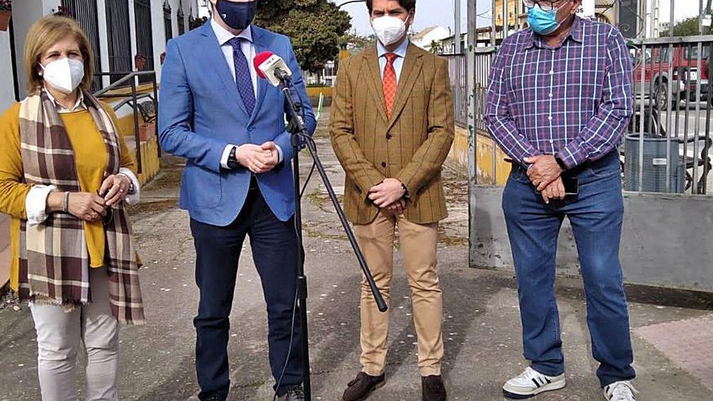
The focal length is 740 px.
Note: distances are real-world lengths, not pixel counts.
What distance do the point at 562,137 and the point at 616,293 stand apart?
706 millimetres

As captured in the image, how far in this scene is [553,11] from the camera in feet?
10.3

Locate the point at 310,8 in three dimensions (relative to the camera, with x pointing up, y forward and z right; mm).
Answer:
(6389, 24463, -1534)

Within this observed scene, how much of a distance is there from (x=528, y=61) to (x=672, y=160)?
5.46ft

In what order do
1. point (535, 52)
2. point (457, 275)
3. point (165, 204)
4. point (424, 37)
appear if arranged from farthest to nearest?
point (424, 37) > point (165, 204) > point (457, 275) > point (535, 52)

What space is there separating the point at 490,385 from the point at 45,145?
2.26 meters

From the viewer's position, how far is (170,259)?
5871 mm

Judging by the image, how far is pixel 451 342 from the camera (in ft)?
13.5

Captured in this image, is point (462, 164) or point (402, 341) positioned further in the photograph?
point (462, 164)

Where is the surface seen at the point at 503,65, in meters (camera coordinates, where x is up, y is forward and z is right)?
(0.61, 3.36, 0.66)

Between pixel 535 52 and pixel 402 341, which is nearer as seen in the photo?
pixel 535 52

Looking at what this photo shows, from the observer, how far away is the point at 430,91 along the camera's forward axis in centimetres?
330

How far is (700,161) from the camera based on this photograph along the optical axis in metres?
4.78

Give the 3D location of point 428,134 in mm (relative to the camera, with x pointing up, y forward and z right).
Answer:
(297, 3339, 323)

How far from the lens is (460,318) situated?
4.48 metres

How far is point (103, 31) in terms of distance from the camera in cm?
1218

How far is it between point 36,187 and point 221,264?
0.79 metres

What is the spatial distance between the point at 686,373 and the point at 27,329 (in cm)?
360

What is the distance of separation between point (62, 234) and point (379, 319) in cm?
144

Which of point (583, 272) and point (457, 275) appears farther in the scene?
point (457, 275)

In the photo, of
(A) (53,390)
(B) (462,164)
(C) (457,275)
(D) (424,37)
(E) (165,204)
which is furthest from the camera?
(D) (424,37)

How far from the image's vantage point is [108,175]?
2763 mm

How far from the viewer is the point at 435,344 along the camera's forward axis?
3365 mm
